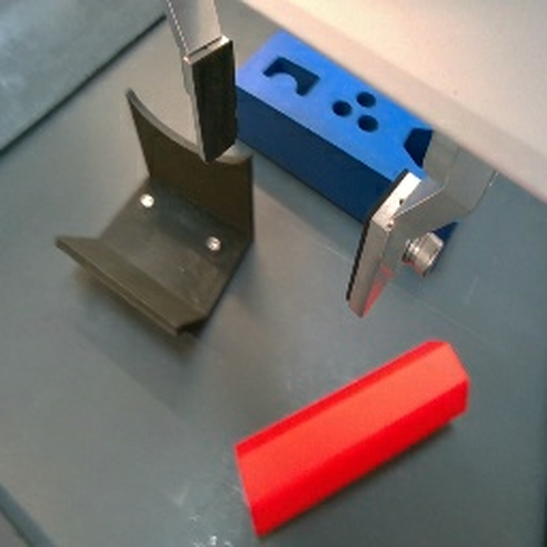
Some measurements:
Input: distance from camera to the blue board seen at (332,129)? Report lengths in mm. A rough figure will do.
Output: 293 mm
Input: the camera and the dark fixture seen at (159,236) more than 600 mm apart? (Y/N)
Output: N
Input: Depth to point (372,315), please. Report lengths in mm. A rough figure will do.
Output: 272 mm
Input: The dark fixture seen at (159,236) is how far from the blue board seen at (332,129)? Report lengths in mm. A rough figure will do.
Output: 169 mm
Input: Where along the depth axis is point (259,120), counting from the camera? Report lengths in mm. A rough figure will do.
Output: 327 mm
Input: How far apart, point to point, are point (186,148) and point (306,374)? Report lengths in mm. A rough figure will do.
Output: 166 mm
